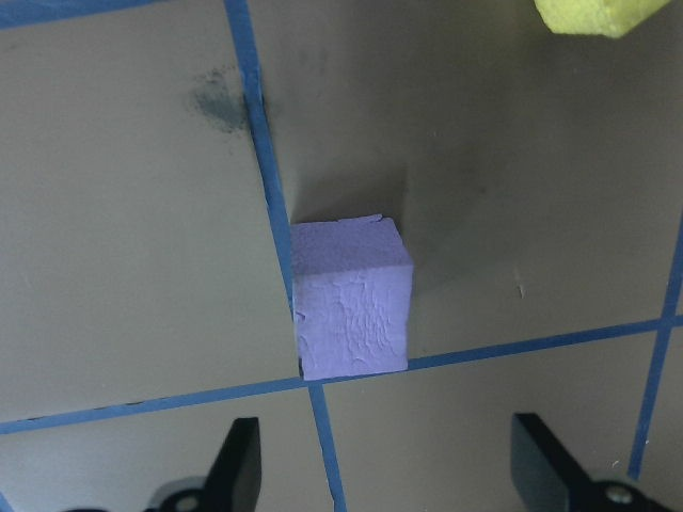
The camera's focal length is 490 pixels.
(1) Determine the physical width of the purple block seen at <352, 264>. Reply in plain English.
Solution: Roughly 0.055 m.
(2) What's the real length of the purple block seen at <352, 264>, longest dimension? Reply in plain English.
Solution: close to 0.083 m
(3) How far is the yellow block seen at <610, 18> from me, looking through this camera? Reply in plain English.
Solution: Somewhere near 0.186 m.
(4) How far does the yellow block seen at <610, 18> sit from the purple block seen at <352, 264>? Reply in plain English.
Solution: Somewhere around 0.143 m.
